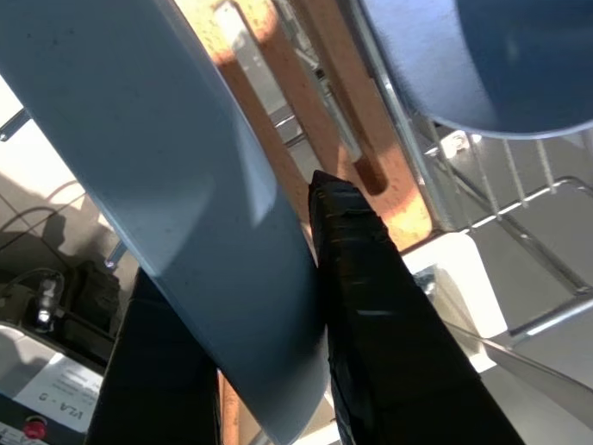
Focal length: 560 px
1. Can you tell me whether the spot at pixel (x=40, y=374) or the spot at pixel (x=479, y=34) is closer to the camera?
the spot at pixel (x=479, y=34)
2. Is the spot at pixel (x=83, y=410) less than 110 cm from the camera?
yes
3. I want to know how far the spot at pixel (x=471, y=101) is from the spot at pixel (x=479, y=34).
2.0 cm
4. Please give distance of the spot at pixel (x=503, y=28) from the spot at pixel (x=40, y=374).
63.9 cm
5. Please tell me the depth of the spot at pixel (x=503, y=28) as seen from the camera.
16.7 cm
